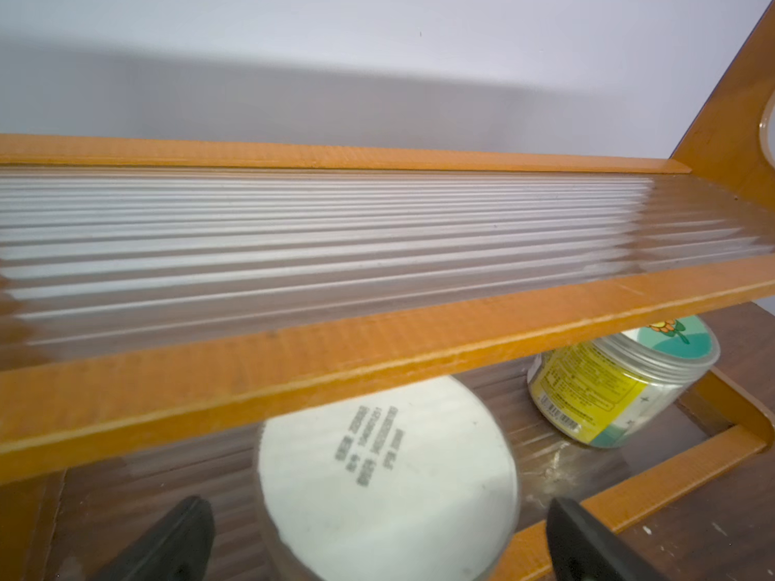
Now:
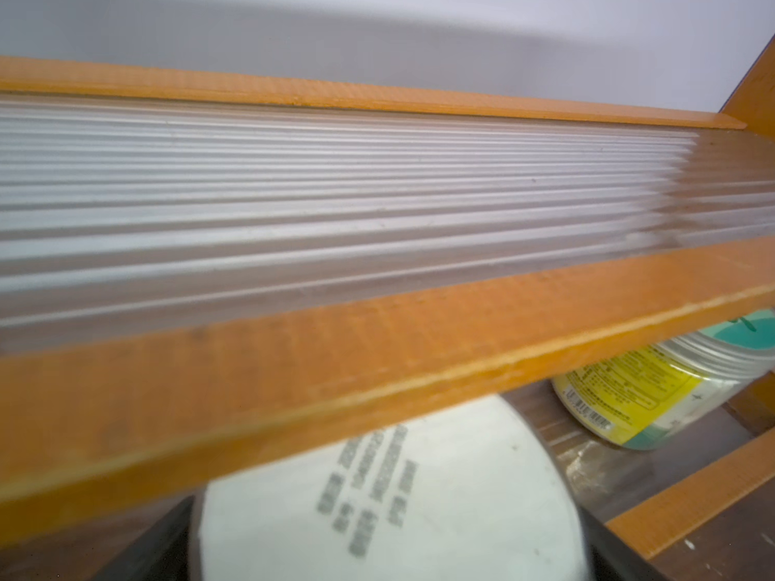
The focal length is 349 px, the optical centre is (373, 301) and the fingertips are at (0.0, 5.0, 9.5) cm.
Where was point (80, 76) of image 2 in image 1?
[159, 152]
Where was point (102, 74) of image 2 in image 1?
[173, 149]
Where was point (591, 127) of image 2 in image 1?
[553, 177]
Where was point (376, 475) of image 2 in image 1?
[375, 438]
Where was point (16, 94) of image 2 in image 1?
[116, 168]
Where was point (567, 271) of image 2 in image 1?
[505, 297]
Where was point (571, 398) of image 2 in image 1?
[544, 403]
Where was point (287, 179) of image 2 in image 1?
[311, 231]
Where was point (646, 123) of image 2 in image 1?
[602, 171]
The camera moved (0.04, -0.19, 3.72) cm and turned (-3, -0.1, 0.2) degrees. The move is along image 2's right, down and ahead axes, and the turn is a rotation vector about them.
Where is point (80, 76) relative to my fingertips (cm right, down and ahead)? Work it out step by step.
Match in image 1: (159, 152)
Lens distortion: small
With the camera's turn undone = (159, 152) rotated by (3, 0.1, -0.2) degrees = (154, 131)
Shift in x = 154 - 80 = 74 px
Pixels from centre = 154 - 373 = -219 px
Depth = (focal length * move right - pixels from centre * move ahead) / shift = (349 * 0.04 - (-219) * 3.72) / 74 = (13.96 - (-814.68)) / 74 = 828.64 / 74 = 11.2 cm
Right of the camera ~ -9.4 cm
Down from the camera ~ -6.8 cm
From the fingertips = (right, down, depth) - fingertips = (-9.4, -6.8, 11.2) - (0.0, 5.0, 9.5) = (-9.4, -11.8, 1.7) cm
Between the fingers? no
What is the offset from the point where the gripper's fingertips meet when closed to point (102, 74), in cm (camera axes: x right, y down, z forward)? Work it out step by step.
Match in image 1: (173, 149)
Lens distortion: small
With the camera's turn undone = (173, 149) rotated by (3, 0.1, -0.2) degrees = (168, 128)
Shift in x = 168 - 102 = 66 px
Pixels from centre = 168 - 373 = -205 px
Depth = (focal length * move right - pixels from centre * move ahead) / shift = (349 * 0.04 - (-205) * 3.72) / 66 = (13.96 - (-762.6)) / 66 = 776.56 / 66 = 11.8 cm
Right of the camera ~ -9.2 cm
Down from the camera ~ -7.2 cm
From the fingertips = (right, down, depth) - fingertips = (-9.2, -7.2, 11.8) - (0.0, 5.0, 9.5) = (-9.2, -12.2, 2.3) cm
Between the fingers? no
